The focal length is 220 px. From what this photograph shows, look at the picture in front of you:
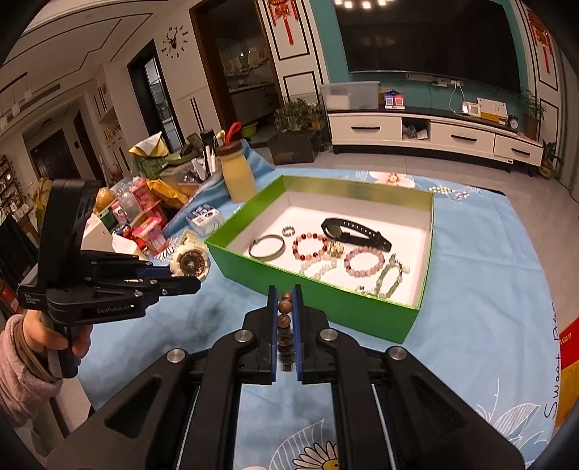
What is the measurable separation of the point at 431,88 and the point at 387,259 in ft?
6.543

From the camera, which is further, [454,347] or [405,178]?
[405,178]

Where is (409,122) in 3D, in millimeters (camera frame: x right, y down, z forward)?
(1021, -937, 1459)

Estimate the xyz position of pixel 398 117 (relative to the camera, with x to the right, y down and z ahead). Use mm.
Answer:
(866, -910, 1381)

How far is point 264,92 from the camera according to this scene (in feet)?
10.653

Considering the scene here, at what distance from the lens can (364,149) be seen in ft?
5.694

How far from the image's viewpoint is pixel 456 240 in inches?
11.18

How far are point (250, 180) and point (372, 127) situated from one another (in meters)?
1.476

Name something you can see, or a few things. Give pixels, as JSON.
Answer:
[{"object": "dark bead bracelet", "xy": [284, 307]}]

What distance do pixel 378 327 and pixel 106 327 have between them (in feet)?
1.474

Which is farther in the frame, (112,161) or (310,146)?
(112,161)

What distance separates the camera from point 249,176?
0.512m

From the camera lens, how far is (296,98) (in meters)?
1.887

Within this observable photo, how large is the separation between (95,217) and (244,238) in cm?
44.5

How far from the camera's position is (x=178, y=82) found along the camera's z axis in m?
2.220

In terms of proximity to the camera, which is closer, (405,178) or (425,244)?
(425,244)

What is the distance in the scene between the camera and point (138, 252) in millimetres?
345

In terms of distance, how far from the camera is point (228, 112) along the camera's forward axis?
98.02 inches
